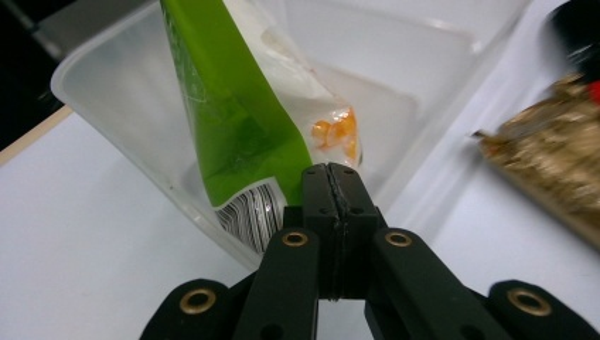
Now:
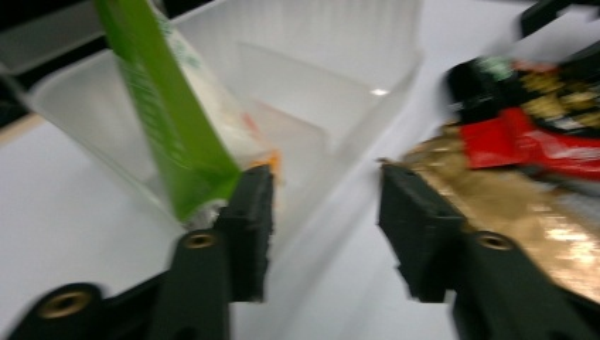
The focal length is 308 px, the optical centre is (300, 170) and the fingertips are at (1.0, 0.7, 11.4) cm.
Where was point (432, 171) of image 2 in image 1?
[550, 148]
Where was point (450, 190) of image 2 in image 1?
[584, 174]
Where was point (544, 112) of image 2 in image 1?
out of view
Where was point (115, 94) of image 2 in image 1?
[150, 68]
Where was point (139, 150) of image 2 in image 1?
[180, 134]
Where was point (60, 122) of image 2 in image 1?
[85, 111]
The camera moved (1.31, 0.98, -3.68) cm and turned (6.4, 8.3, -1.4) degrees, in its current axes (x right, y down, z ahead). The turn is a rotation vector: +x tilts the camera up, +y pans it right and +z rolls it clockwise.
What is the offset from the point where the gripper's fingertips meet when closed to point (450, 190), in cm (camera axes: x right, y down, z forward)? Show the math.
In image 1: (584, 174)
Lens distortion: small
Corrected for the turn = (584, 174) rotated by (-6.4, -8.3, 1.4) degrees = (512, 212)
Disparity in x = 512 - 450 = 62 px
Pixels from centre = 512 - 300 = 212 px
Depth = (focal length · move right - pixels from centre · move ahead) / disparity = (308 · 1.31 - 212 · (-3.68)) / 62 = (403.48 - (-780.16)) / 62 = 1183.64 / 62 = 19.1 cm
Right of the camera = (x - centre x) · depth / focal length = (450 - 300) · 19.1 / 308 = 9.3 cm
Down from the camera = (y - centre y) · depth / focal length = (190 - 170) · 19.1 / 308 = 1.2 cm
From the fingertips = (right, down, depth) - fingertips = (9.3, 1.2, 19.1) - (1.0, 0.7, 11.4) = (8.3, 0.5, 7.7) cm
Between the fingers? no
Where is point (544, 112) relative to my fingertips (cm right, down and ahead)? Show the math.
In image 1: out of view, so can't triangulate
Depth by eye ≈ 23.0 cm
Right of the camera ≈ 18.4 cm
Down from the camera ≈ -4.4 cm
From the fingertips = (right, down, depth) - fingertips = (18.4, -4.4, 23.0) - (1.0, 0.7, 11.4) = (17.4, -5.1, 11.6) cm
Between the fingers? no
